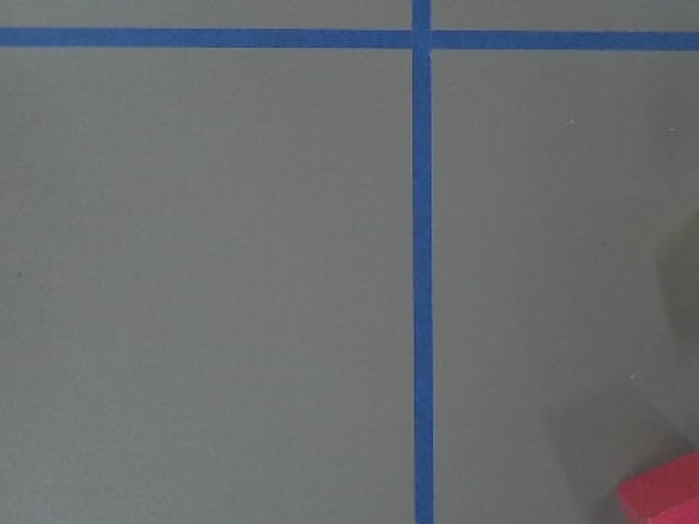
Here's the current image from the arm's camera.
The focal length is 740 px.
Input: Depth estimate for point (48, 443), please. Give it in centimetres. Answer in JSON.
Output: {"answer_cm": 39.7}
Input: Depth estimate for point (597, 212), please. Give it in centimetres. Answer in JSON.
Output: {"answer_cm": 38.0}
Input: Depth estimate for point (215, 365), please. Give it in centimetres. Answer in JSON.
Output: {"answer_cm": 39.2}
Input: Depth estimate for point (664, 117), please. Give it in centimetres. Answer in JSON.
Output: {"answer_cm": 37.7}
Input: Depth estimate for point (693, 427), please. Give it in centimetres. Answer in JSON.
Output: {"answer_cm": 38.1}
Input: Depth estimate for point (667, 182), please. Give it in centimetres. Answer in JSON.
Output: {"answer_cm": 37.8}
